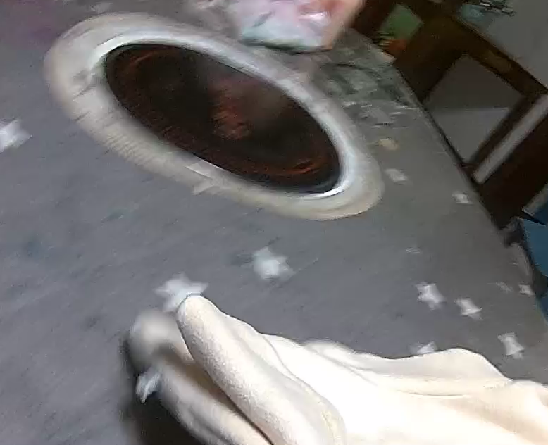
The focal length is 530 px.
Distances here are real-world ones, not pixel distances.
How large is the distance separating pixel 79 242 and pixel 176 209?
7.3cm

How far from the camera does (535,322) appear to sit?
0.464 metres

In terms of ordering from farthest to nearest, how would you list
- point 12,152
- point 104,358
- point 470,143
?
point 470,143, point 12,152, point 104,358

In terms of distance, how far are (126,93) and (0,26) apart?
14.4cm

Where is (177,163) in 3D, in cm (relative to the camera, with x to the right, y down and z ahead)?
(-6.6, -4.2, 35.7)

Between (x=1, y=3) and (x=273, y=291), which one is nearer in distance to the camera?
(x=273, y=291)

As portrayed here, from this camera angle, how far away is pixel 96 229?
269mm

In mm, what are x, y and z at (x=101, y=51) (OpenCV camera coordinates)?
(-153, -159, 435)

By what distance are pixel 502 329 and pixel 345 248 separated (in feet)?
0.537

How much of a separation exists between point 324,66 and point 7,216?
1.793 ft

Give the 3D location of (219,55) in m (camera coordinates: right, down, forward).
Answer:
(-0.061, -0.186, 0.557)

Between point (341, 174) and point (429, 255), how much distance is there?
0.106m

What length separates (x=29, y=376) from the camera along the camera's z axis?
0.187 metres

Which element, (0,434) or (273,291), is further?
(273,291)

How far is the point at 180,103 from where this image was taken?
429 mm

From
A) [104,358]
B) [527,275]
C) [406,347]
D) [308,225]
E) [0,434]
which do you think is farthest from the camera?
[527,275]

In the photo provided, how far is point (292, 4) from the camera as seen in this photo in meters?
0.629

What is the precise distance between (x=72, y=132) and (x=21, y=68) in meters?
0.091

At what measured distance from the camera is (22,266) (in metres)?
0.227

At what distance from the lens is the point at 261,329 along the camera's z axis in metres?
0.271

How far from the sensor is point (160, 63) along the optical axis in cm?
47.6

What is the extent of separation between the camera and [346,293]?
1.094 feet

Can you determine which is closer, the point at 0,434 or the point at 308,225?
the point at 0,434
